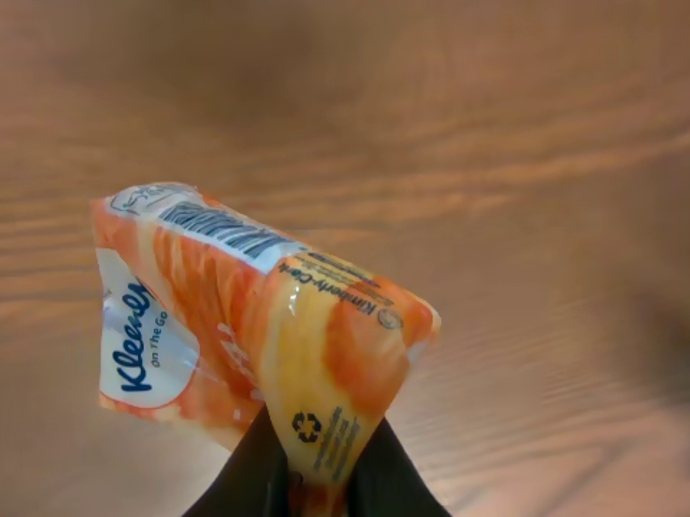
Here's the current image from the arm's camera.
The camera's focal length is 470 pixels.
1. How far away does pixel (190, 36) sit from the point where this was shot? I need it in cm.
28.2
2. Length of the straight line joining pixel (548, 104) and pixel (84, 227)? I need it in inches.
12.1
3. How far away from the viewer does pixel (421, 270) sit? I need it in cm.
30.3
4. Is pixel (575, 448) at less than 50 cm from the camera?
yes
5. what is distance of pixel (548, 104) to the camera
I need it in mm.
319
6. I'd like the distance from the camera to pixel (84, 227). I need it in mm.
269
